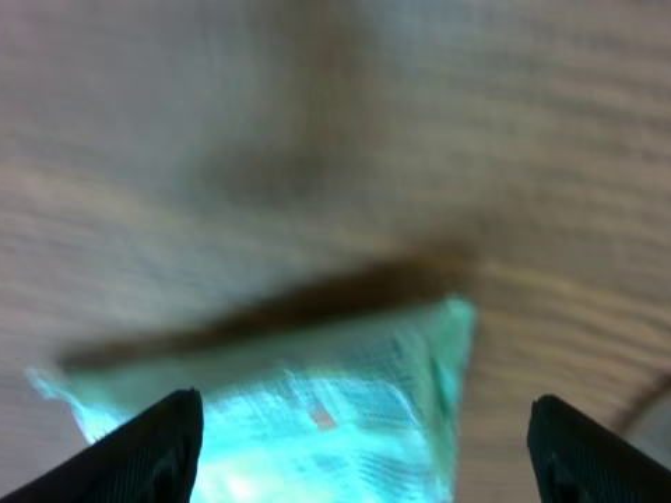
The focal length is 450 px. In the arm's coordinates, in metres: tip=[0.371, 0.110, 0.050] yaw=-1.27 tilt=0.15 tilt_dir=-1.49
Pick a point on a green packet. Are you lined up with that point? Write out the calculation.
Green packet: pixel (332, 398)
Spot straight below the gripper: (343, 282)
Error right in the picture: about -0.006 m
Error up in the picture: about -0.030 m
Picture right, in the arm's axes = (cos(yaw), sin(yaw)) = (cos(-1.27), sin(-1.27)) = (0.296, -0.955)
Picture up, in the arm's axes = (-sin(yaw), cos(yaw)) = (0.955, 0.296)
Move = error right * picture right + error up * picture up = -0.006 * (0.296, -0.955) + (-0.030) * (0.955, 0.296) = (-0.030, -0.003) m
Goal = tip + move = (0.371, 0.110) + (-0.030, -0.003) = (0.341, 0.107) m
Length of the move = sqrt((-0.030)^2 + (-0.003)^2) = 0.030 m
Lined up (within 0.02 m)? 0.030 >= 0.02, so no
